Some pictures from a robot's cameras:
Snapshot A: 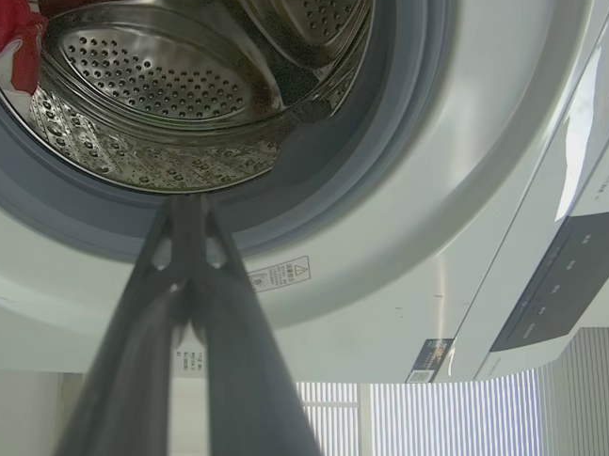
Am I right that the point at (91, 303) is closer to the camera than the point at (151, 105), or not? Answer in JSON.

{"estimate": true}

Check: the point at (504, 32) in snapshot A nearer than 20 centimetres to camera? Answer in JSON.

{"estimate": false}

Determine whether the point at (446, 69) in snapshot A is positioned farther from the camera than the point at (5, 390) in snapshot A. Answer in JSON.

{"estimate": false}

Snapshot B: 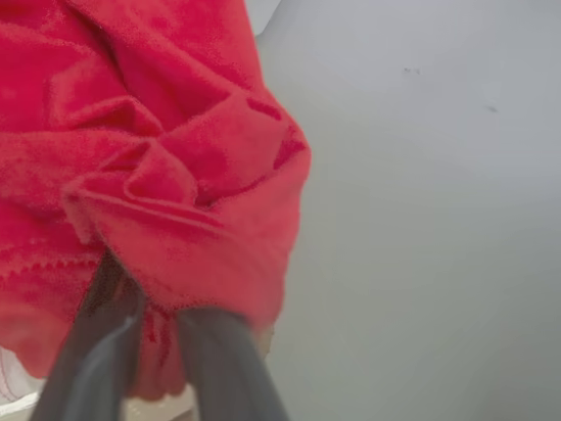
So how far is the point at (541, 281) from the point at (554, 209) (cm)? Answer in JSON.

{"estimate_cm": 8.0}

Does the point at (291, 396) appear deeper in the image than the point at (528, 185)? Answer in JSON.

{"estimate": false}

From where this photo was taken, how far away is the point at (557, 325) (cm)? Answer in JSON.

{"estimate_cm": 52.8}

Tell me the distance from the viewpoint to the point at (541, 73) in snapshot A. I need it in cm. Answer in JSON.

{"estimate_cm": 30.7}

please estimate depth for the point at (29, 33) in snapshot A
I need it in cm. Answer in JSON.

{"estimate_cm": 43.7}

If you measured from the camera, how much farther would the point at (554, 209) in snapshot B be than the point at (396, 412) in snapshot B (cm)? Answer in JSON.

{"estimate_cm": 12.1}

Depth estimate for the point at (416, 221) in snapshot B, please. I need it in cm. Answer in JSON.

{"estimate_cm": 51.3}

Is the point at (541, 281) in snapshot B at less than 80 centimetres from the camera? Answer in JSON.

{"estimate": true}

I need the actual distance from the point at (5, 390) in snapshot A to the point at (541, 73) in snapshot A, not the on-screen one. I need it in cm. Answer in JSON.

{"estimate_cm": 129.4}

